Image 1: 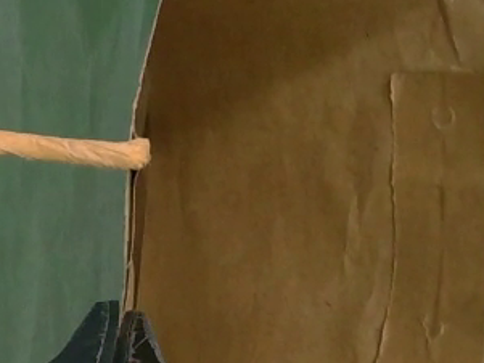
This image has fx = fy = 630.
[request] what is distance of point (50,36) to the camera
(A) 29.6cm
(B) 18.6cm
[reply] (B)
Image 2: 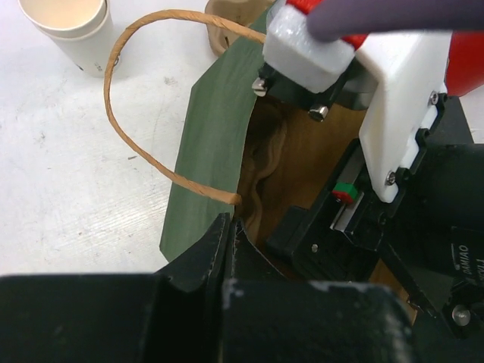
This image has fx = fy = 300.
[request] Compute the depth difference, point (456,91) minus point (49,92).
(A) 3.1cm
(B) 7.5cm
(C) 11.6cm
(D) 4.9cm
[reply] (B)
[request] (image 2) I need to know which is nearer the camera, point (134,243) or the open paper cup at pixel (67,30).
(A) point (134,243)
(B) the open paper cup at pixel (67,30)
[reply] (B)
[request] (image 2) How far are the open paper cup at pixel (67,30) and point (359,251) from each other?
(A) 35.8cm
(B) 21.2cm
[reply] (A)
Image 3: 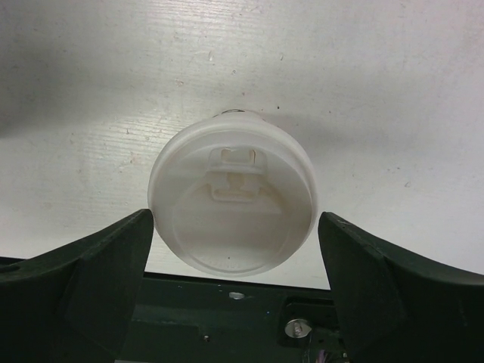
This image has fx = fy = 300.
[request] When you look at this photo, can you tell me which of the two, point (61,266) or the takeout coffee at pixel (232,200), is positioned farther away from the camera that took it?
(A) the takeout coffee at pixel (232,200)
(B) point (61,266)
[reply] (A)
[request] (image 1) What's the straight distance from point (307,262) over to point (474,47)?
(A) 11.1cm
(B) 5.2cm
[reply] (A)
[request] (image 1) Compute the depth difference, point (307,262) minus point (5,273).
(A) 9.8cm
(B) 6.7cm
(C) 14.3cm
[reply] (B)
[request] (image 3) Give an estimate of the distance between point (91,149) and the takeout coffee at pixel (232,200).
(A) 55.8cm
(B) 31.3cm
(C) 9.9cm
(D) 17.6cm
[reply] (D)
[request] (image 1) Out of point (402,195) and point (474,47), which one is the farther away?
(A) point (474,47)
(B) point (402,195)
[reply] (B)
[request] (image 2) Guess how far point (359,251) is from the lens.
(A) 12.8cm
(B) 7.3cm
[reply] (A)
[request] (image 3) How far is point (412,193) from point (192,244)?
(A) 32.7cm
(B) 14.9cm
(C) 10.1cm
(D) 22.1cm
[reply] (D)
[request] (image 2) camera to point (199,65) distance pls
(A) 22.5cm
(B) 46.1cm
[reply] (B)
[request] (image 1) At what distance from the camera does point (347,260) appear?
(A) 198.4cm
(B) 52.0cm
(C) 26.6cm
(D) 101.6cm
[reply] (C)
